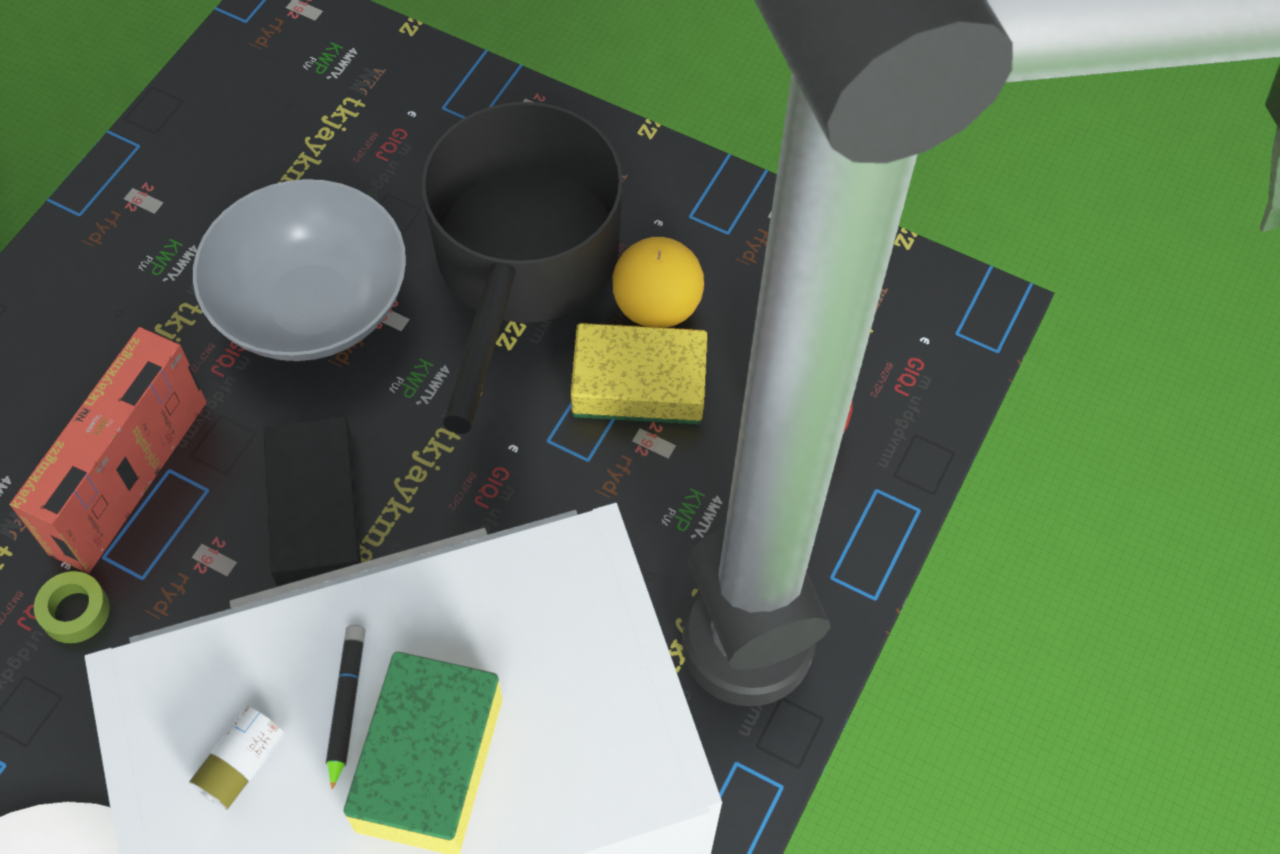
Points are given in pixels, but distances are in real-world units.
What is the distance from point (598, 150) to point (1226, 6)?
0.788 m

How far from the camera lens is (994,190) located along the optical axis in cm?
265.6

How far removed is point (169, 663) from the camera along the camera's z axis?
0.914 m

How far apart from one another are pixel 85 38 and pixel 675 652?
78.95 inches

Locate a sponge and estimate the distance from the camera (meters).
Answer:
[424,753], 0.851 meters

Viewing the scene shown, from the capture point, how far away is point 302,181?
140.2cm

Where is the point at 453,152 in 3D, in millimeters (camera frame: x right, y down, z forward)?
(-164, -241, 1408)

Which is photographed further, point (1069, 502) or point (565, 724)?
point (1069, 502)

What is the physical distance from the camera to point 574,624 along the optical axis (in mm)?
929

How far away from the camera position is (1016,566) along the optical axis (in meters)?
2.335

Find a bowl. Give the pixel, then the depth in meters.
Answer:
(299, 269), 1.423 meters

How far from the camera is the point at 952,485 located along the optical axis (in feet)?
4.379

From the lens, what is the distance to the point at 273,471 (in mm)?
1303

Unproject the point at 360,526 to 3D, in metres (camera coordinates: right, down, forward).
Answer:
(-0.228, 0.081, 1.309)

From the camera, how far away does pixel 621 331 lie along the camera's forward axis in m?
1.357

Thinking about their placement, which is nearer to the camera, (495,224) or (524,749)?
(524,749)

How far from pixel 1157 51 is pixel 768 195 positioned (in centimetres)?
80.8

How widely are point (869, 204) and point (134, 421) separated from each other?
74.9 cm
